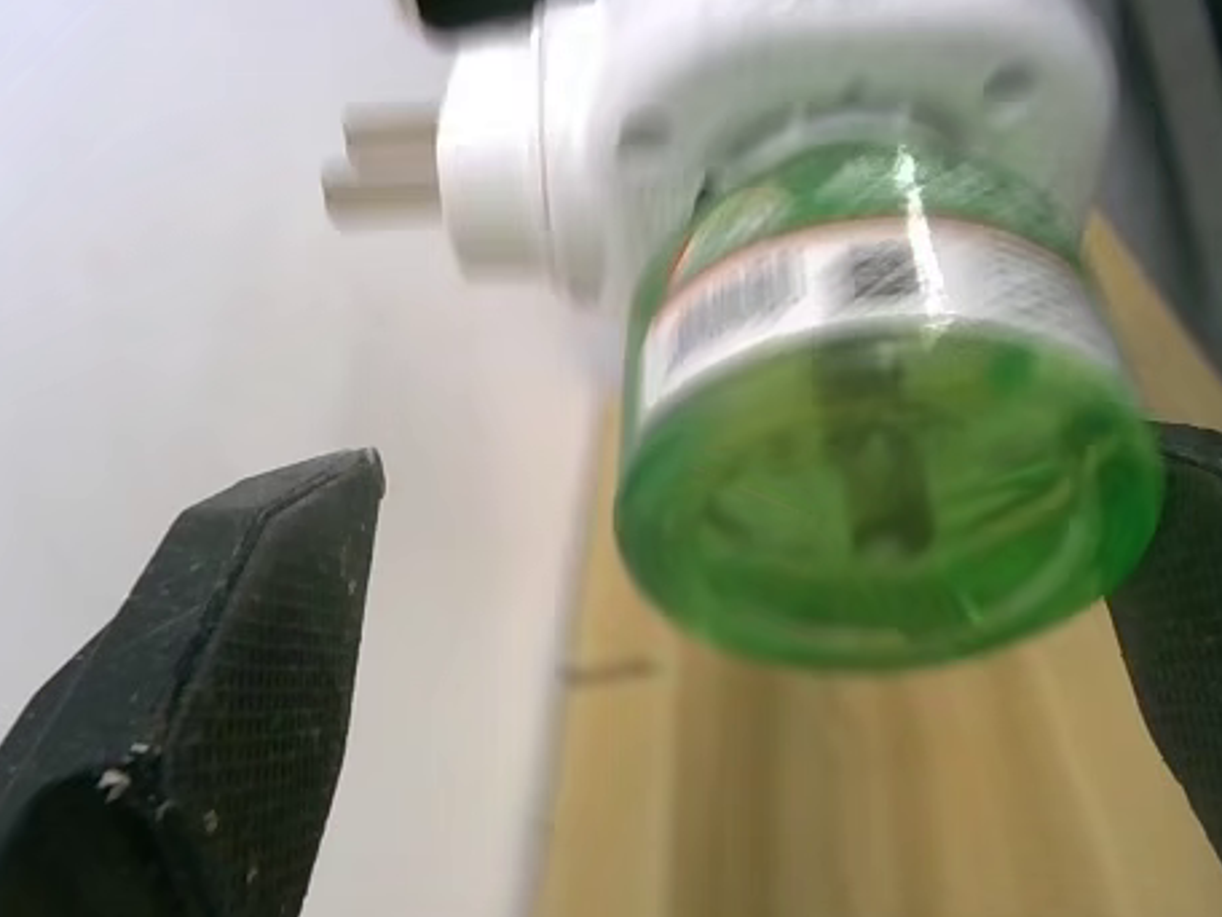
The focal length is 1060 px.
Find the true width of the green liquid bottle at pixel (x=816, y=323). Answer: 4.1 cm.
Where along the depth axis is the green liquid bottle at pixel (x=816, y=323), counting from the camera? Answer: 8.0 cm.
